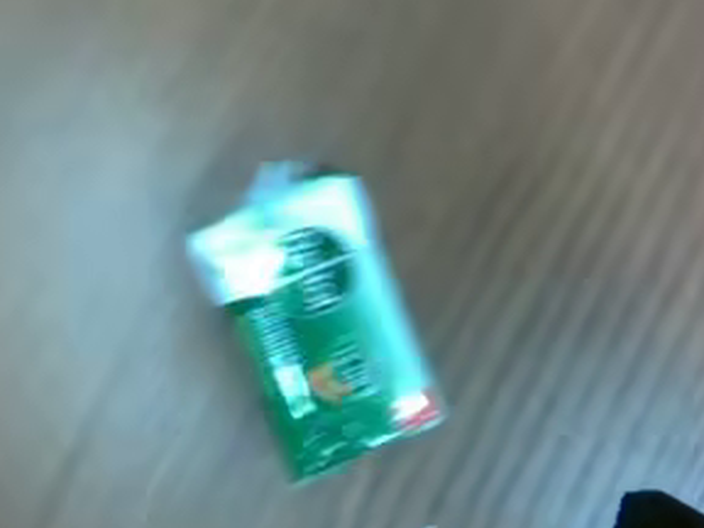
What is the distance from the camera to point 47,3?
268mm

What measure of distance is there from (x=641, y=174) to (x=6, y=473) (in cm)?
24.9

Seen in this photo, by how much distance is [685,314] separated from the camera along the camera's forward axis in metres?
0.296

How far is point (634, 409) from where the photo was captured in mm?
296

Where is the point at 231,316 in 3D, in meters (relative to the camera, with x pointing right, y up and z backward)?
(-0.044, -0.019, -0.280)

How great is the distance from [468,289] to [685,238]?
0.076 meters

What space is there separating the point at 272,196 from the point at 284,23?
6.4 centimetres

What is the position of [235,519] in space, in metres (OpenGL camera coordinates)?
(-0.042, -0.092, -0.284)

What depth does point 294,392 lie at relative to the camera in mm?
263

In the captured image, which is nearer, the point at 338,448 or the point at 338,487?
the point at 338,448

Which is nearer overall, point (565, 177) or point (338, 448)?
point (338, 448)

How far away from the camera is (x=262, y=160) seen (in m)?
0.279

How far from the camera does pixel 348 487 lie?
287 mm

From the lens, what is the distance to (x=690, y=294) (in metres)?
0.296

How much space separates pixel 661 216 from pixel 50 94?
218 millimetres

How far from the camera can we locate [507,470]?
29.3 cm

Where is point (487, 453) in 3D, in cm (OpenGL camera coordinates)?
(4.6, -6.6, -29.2)

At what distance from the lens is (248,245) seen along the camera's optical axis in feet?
0.856

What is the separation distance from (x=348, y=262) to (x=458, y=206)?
0.048 metres

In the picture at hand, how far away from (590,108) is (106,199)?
0.172 m

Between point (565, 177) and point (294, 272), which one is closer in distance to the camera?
point (294, 272)
